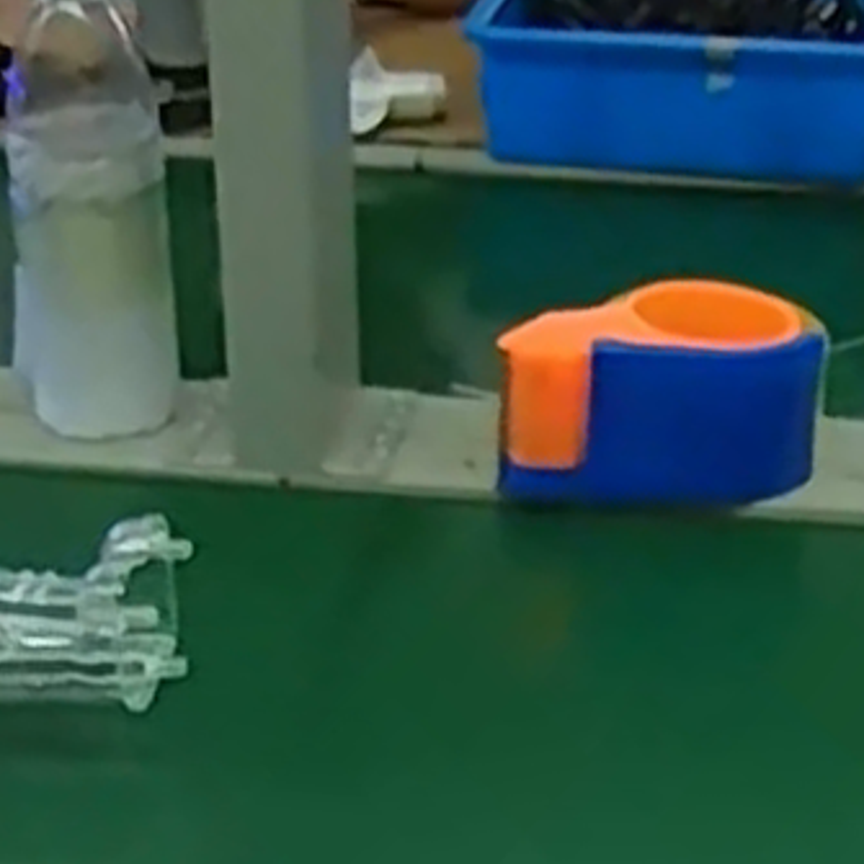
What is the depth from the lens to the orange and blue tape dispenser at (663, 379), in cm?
80.0
